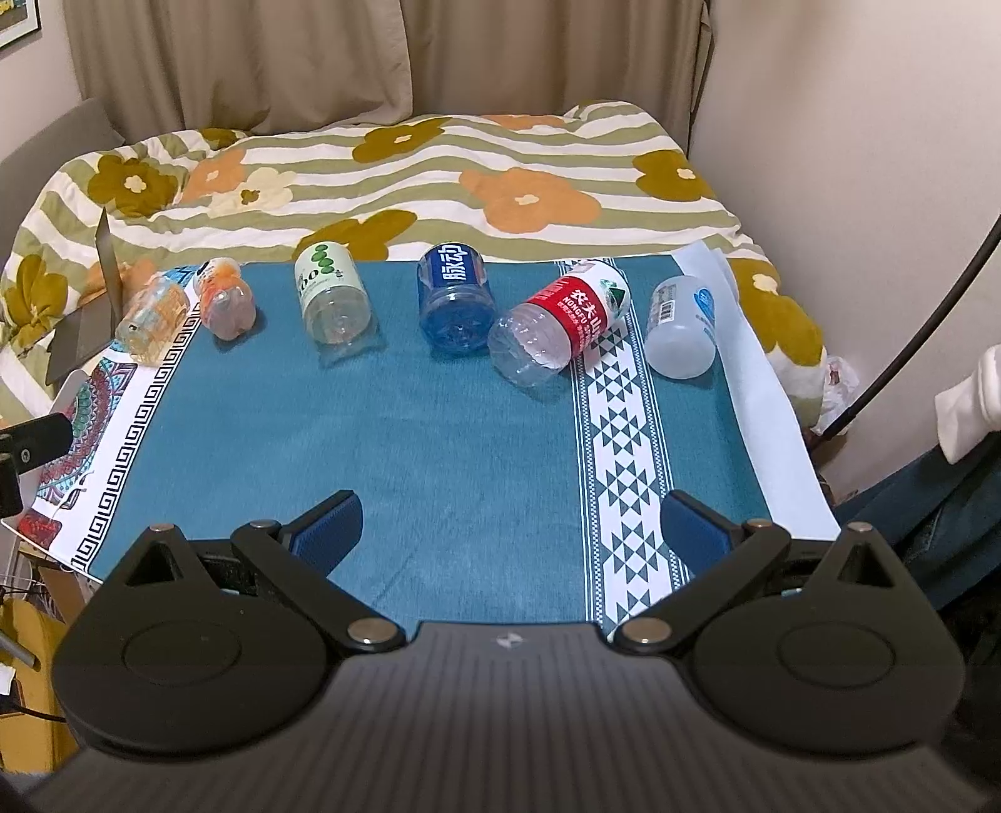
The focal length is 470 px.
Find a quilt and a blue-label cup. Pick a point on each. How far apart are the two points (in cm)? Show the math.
Quilt: pixel (437, 168), depth ≈ 92.2 cm
Blue-label cup: pixel (453, 300), depth ≈ 36.0 cm
Difference in the image plane ≈ 41.2 cm
Depth difference = 92.2 − 36.0 = 56.2 cm
Total distance = √(difference in the image plane² + depth difference²) = √(41.2² + 56.2²) = 69.7 cm
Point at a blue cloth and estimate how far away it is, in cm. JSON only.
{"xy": [437, 451], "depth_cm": 34.0}
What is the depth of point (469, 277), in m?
0.376
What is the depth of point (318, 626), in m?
0.057
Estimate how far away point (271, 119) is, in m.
1.317
